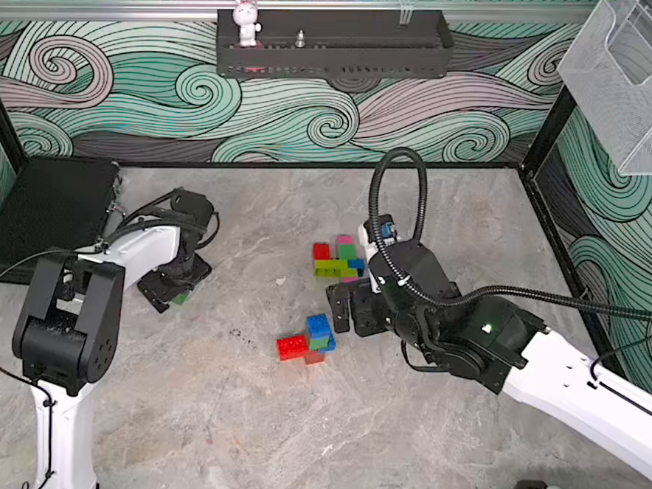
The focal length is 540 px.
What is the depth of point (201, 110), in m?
1.166
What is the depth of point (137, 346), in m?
0.951
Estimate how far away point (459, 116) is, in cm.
117.7
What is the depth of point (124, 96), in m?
1.142
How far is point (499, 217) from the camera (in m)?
1.147
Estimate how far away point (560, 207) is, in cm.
116.9
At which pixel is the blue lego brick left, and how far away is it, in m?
(318, 324), 0.850 m
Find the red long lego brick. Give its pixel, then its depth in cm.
(293, 347), 88.6 cm
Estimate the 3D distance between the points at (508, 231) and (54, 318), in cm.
92.9
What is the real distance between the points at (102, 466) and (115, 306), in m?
0.404
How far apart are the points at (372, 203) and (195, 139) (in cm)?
73.6
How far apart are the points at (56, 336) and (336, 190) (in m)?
0.776
